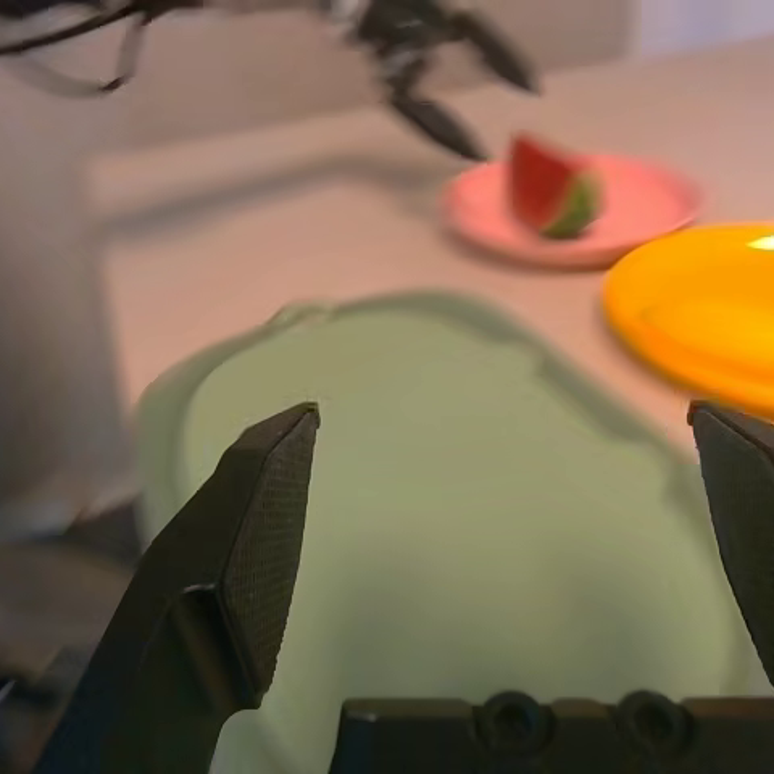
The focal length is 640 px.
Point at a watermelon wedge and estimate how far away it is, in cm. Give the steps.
Position in the image: (552, 184)
Edge pixels: (533, 230), (566, 153)
Apparent span = sqrt((566 - 533)**2 + (230 - 153)**2) = 84 px
True span ~ 5.4 cm
Depth = focal length * true span / apparent span = 640 * 5.4 / 84 = 41.1 cm
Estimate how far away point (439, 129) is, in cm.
48.1
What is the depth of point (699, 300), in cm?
32.3
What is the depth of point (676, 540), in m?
0.228
